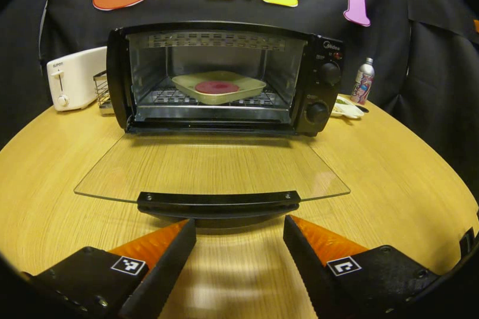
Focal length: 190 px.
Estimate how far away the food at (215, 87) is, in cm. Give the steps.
Actual span ≈ 7.5 cm
Endpoints: (194, 87), (239, 87)
Apparent span = 239 − 194 = 45 px
Distance from the camera = focal length × actual span ÷ apparent span = 190 × 7.5 ÷ 45 = 31.7 cm
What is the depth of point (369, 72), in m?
0.45
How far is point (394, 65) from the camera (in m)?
0.63
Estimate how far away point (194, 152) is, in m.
0.25
